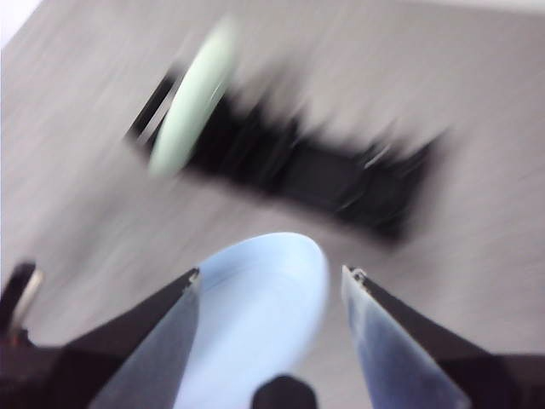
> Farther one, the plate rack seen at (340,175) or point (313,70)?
Point (313,70) is the more distant one.
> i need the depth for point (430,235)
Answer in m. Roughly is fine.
Looks like 0.47 m.
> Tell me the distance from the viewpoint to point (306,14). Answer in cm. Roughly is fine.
About 67 cm.
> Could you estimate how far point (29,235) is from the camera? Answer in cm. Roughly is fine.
It's roughly 60 cm from the lens.
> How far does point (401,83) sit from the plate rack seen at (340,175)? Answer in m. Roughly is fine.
I'd say 0.18 m.
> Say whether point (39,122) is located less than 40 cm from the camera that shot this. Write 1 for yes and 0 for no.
0
